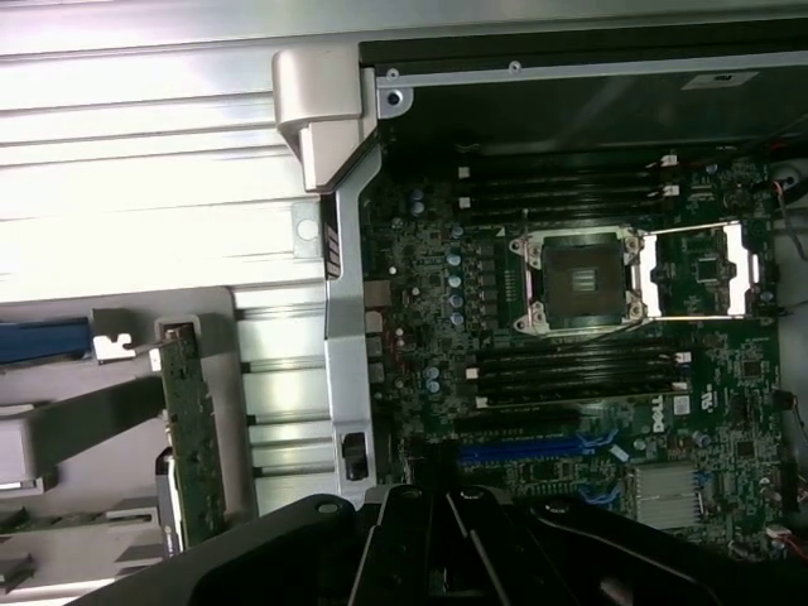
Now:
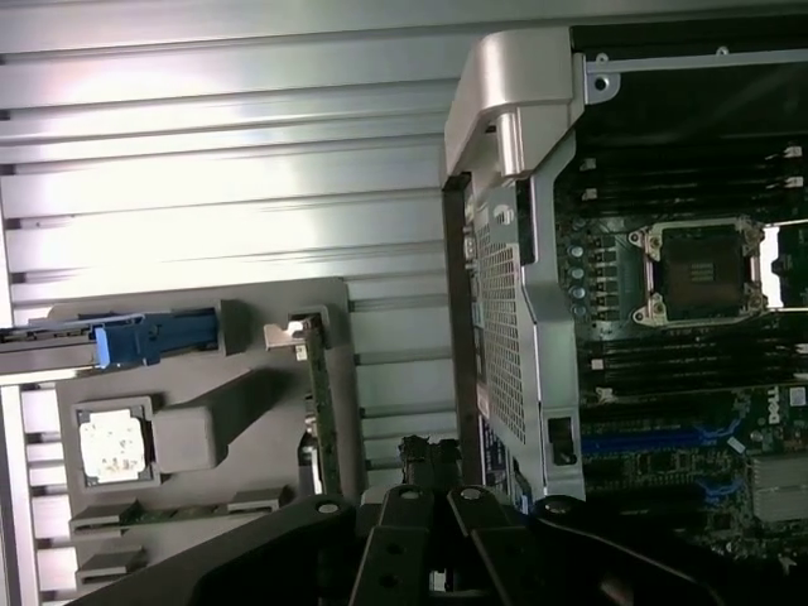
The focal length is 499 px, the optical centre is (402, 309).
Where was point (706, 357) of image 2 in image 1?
[588, 366]
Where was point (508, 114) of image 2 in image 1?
[304, 129]
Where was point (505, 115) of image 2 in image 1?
[302, 130]
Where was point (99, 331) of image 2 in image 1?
out of view
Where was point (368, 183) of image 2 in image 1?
[252, 192]
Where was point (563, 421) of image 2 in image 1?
[358, 436]
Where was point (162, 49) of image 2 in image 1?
[46, 58]
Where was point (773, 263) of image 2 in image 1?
[652, 271]
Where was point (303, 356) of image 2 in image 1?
[158, 367]
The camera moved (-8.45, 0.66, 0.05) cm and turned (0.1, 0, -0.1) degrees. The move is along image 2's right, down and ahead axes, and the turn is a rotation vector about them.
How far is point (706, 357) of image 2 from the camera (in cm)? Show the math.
Match in image 1: (588, 366)
Lens distortion: small
With the camera's turn undone = (588, 366) rotated by (-0.1, 0, 0.1) degrees = (588, 367)
Parallax in x = 588 - 706 = -118 px
Pixels from centre = 588 - 402 = 186 px
Depth = (focal length * move right - pixels from centre * move ahead) / parallax = (499 * (-8.45) - 186 * 0.05) / (-118) = (-4216.55 - 9.3) / (-118) = -4225.85 / (-118) = 35.8 cm
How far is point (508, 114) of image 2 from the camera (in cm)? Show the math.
Match in image 1: (304, 129)
Lens distortion: small
With the camera's turn undone = (304, 129) rotated by (-0.1, 0, 0.1) degrees = (304, 130)
Parallax in x = 304 - 508 = -204 px
Pixels from centre = 304 - 402 = -98 px
Depth = (focal length * move right - pixels from centre * move ahead) / parallax = (499 * (-8.45) - (-98) * 0.05) / (-204) = (-4216.55 - (-4.9)) / (-204) = -4211.65 / (-204) = 20.6 cm
